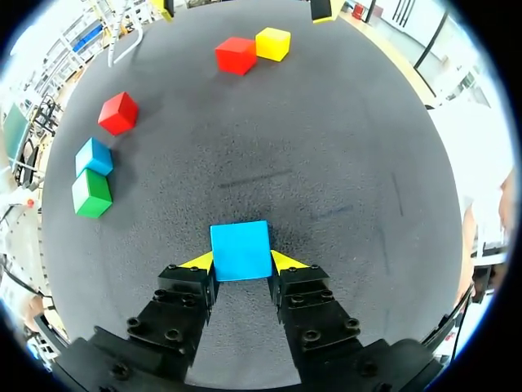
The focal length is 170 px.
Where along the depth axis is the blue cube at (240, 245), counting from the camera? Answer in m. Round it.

Somewhere near 0.09 meters.

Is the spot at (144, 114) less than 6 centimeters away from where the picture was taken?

No

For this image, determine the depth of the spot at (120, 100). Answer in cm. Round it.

Its depth is about 11 centimeters.

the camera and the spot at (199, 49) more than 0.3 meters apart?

No

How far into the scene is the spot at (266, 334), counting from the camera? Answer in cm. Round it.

Somewhere near 9 centimeters.

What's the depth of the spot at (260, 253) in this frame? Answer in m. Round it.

Roughly 0.08 meters from the viewpoint.

